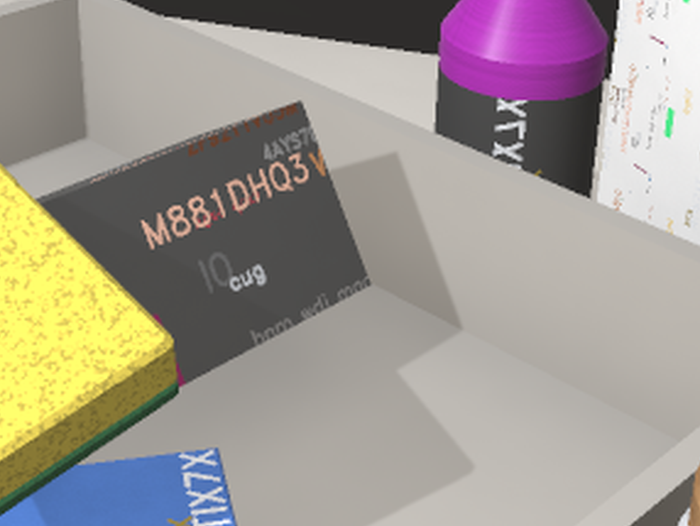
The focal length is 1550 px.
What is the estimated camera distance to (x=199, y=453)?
19.34 inches

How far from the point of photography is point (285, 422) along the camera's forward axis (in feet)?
1.810

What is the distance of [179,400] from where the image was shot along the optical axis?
0.562 m

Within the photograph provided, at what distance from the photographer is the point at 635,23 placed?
0.553 meters

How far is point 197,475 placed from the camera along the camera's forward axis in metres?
0.482

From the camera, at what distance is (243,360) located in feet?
1.915

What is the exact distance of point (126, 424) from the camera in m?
0.443

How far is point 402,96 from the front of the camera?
31.44 inches

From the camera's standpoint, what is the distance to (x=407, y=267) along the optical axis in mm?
614
